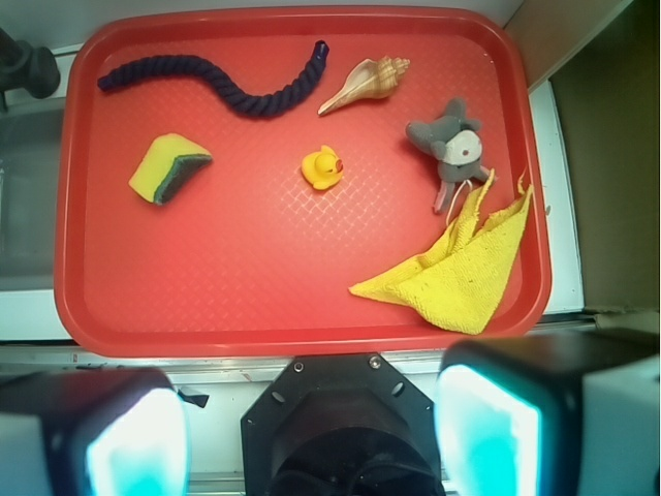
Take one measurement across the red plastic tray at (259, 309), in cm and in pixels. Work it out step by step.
True span ≈ 40.4 cm
Edge pixels: (58, 189), (538, 172)
Span in the image = sqrt((538 - 58)^2 + (189 - 172)^2) = 480 px
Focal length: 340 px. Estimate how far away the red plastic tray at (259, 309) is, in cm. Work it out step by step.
Depth = focal length * true span / span in the image = 340 * 40.4 / 480 = 28.6 cm
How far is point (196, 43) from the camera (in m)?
0.30
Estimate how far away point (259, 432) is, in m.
0.25
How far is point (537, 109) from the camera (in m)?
0.31
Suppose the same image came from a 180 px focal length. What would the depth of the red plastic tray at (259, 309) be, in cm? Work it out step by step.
Depth = focal length * true span / span in the image = 180 * 40.4 / 480 = 15.2 cm
